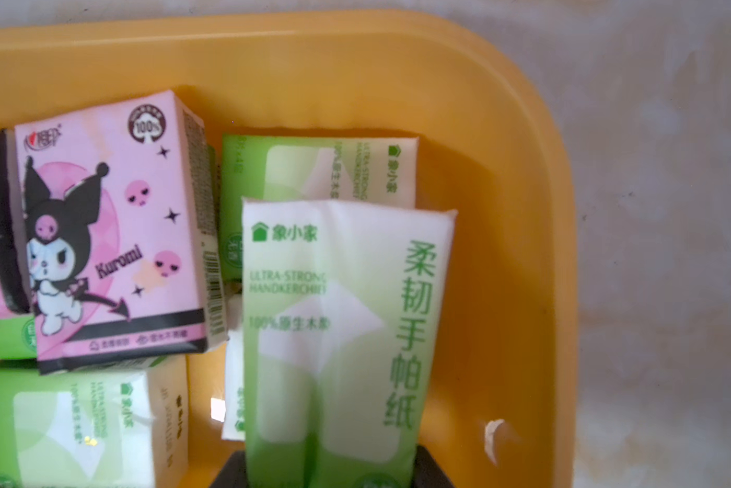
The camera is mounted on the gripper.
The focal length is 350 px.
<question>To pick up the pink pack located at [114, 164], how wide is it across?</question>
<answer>5.8 centimeters</answer>
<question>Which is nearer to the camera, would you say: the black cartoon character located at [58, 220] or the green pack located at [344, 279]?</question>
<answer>The green pack</answer>
